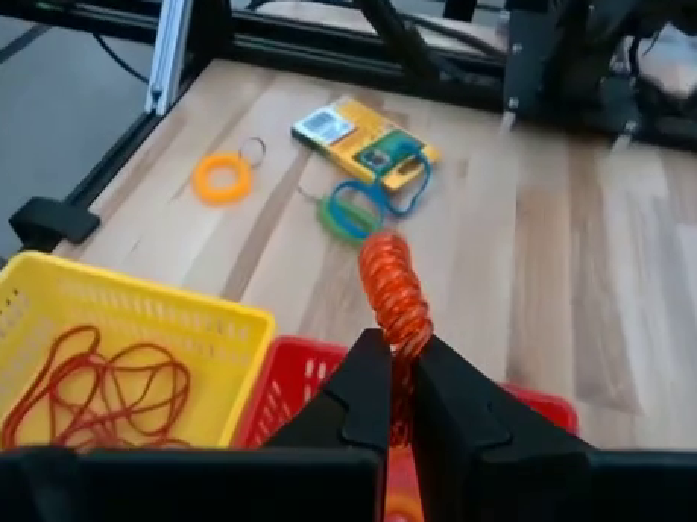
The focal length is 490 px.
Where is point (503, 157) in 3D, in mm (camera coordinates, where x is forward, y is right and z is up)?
(445, 139, 94)

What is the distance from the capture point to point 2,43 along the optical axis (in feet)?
6.499

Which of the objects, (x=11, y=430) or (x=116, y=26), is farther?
(x=116, y=26)

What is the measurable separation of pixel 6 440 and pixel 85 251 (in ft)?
0.444

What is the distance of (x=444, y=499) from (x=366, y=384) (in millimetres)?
20

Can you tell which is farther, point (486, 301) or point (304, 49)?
point (304, 49)

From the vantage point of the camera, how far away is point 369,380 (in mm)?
78

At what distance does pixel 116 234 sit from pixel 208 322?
0.137 meters

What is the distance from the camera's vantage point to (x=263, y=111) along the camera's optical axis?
0.463m

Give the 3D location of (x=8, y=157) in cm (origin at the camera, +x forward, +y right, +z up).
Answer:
(157.3, -109.1, 33.4)

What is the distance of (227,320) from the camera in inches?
10.51

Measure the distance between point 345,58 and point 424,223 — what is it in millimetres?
221

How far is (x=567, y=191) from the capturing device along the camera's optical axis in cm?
42.1

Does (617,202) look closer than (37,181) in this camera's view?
Yes

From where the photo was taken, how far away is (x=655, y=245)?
38.8 centimetres

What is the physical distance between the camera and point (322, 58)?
494 mm

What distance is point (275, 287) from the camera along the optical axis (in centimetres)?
33.8
